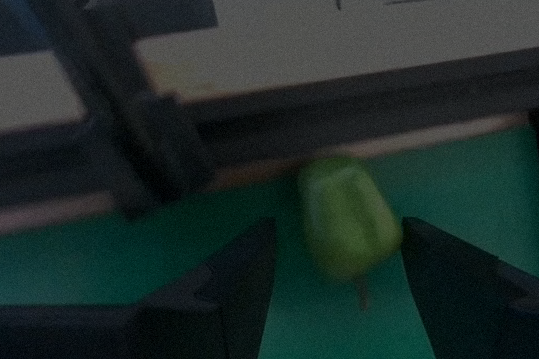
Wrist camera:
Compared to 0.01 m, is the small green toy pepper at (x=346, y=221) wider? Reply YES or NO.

YES

